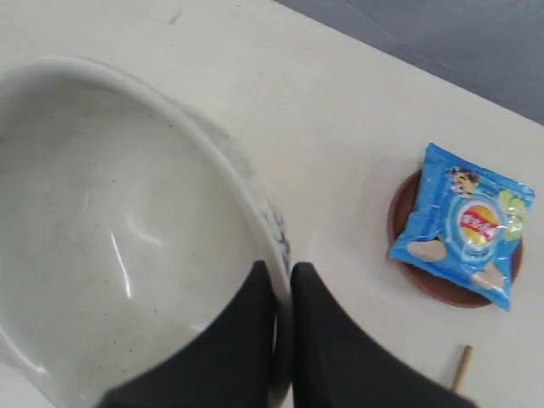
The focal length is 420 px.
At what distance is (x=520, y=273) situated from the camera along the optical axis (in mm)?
455

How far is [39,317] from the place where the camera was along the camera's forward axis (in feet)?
0.525

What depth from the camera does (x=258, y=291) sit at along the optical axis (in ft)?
0.314

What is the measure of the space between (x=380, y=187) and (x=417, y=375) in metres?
0.391

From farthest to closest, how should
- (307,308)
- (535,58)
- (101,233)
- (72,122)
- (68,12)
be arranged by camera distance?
(535,58) → (68,12) → (101,233) → (72,122) → (307,308)

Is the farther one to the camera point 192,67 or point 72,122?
point 192,67

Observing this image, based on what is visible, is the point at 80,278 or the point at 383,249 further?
the point at 383,249

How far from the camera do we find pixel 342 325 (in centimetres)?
8.2

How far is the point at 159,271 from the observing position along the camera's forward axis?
0.577 feet

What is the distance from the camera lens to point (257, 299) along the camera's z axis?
9.2 cm

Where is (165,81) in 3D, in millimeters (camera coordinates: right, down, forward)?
(-106, -107, 423)

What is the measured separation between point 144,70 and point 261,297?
0.378 m

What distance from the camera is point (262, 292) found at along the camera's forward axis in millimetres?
95

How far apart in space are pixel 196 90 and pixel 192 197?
284 millimetres

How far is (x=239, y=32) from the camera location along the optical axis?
450 millimetres

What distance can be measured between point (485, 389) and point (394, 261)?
153 millimetres

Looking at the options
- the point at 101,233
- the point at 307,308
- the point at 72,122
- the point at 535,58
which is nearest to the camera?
the point at 307,308

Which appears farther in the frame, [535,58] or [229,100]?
[535,58]

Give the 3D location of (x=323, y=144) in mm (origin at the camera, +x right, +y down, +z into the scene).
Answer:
(55, -46, 442)

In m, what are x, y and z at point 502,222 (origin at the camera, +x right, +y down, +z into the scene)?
(0.222, 0.033, 0.406)

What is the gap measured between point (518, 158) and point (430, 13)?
390mm

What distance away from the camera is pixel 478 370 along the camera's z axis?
42.3 cm

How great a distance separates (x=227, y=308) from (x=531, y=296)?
0.472 meters
